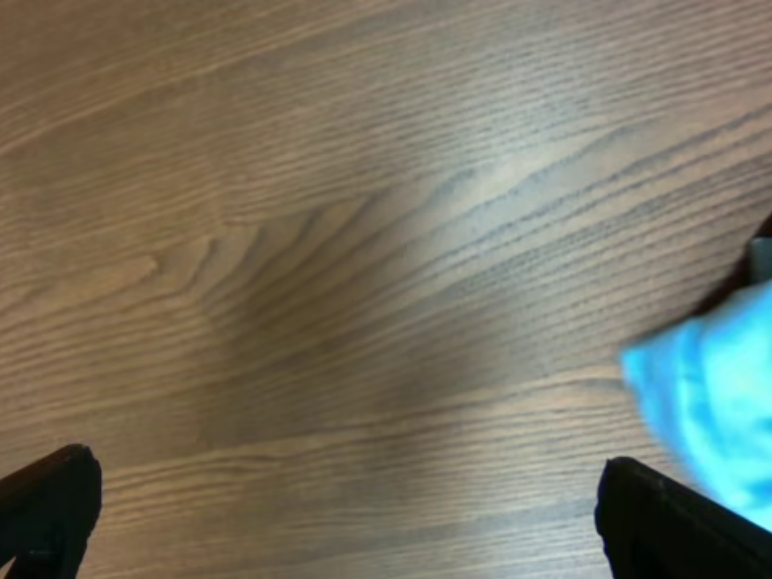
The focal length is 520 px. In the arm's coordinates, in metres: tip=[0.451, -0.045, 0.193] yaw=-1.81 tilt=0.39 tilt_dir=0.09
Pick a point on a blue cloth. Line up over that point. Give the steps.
Blue cloth: at (745, 378)
Spot straight below the gripper: (397, 321)
Offset right in the image ≈ 0.179 m
Offset up in the image ≈ -0.023 m
Image right, in the arm's axes = (cos(yaw), sin(yaw)) = (cos(-1.81), sin(-1.81)) = (-0.237, -0.972)
Image up, in the arm's axes = (-sin(yaw), cos(yaw)) = (0.972, -0.237)
Move = offset right × image right + offset up × image up = 0.179 × (-0.237, -0.972) + (-0.023) × (0.972, -0.237) = (-0.065, -0.169) m
New position = tip + move = (0.451, -0.045) + (-0.065, -0.169) = (0.386, -0.214) m
Length of the move = √((-0.065)² + (-0.169)²) = 0.181 m
Lined up before the move (within 0.02 m)? 0.181 ≥ 0.02, so no
